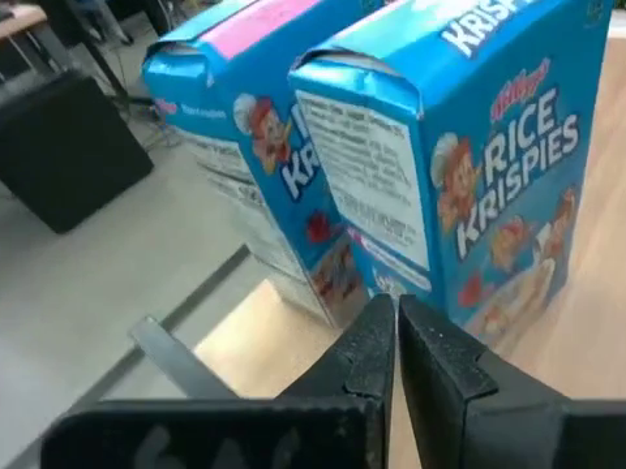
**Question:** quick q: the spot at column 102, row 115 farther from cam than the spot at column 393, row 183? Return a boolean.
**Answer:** true

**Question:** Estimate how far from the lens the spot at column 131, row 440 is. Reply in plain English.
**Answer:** The distance from the camera to the spot at column 131, row 440 is 0.04 m.

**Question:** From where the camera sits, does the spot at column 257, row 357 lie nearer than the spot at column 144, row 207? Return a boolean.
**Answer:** true

